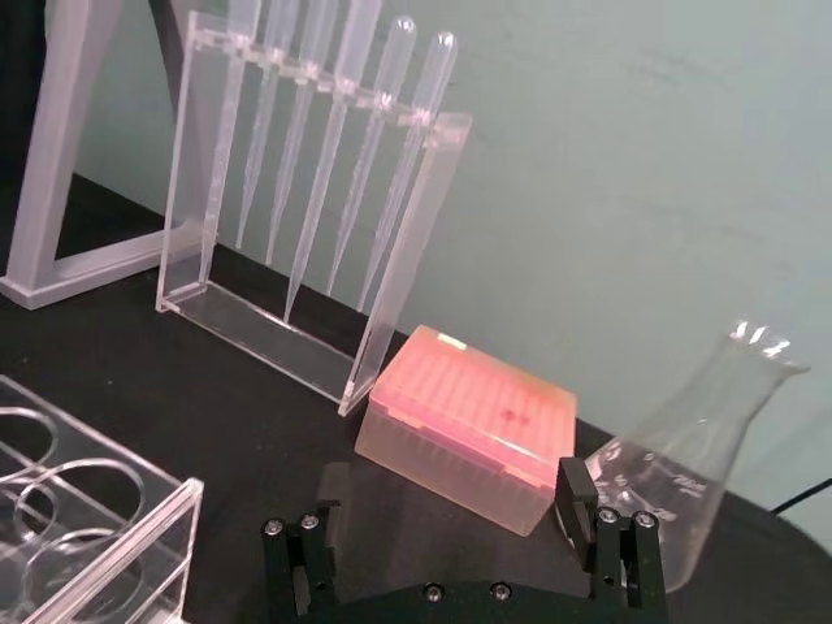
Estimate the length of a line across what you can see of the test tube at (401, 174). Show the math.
Physical size ≈ 16.4 cm
Opposite edges: (357, 309), (449, 32)
Apparent size = √((449 - 357)² + (309 - 32)²) = 292 px
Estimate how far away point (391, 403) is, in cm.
27.7
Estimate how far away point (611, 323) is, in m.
0.681
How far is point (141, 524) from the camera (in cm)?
14.1
